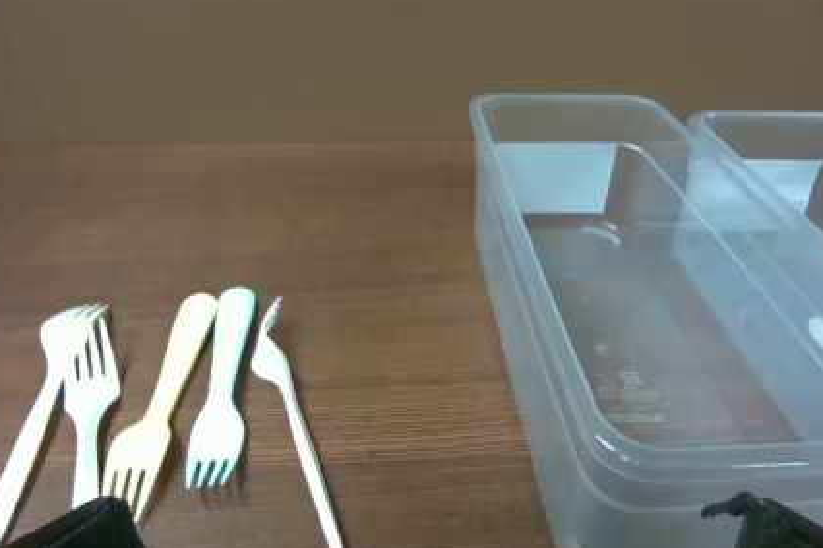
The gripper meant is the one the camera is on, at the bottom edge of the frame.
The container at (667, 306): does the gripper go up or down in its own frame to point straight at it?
down
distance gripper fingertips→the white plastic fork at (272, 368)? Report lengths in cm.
approximately 26.1 cm
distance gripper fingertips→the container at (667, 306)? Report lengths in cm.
approximately 34.6 cm
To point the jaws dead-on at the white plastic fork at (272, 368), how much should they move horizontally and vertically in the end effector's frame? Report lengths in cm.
left by 9.0 cm, down by 10.9 cm
